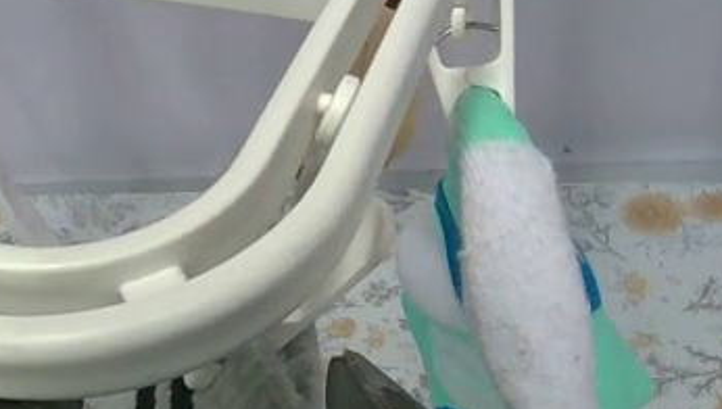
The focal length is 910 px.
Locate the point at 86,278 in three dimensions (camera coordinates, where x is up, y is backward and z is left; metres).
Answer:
(-0.009, -0.111, 0.035)

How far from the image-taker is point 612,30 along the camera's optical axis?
2.149 ft

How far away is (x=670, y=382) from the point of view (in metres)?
0.59

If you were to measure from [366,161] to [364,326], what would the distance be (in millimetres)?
540

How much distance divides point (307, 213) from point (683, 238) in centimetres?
59.4

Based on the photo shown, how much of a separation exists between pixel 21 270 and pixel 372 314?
559 mm

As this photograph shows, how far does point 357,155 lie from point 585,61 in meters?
0.58

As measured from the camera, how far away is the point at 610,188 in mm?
711

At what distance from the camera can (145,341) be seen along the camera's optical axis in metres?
0.10

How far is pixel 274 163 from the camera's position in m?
0.12

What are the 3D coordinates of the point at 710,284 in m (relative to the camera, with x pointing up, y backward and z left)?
(-0.054, -0.637, -0.226)

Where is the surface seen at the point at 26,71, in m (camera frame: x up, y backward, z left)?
(0.115, -0.747, 0.287)

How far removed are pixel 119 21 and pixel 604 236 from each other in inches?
15.62

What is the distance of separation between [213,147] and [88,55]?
13.3 centimetres

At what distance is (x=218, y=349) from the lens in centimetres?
11.1

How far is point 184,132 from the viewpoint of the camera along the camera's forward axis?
0.77 metres

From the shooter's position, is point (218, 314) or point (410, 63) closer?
point (218, 314)

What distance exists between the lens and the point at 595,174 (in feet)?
2.37

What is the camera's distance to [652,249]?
665 millimetres

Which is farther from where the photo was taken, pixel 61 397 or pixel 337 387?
pixel 337 387
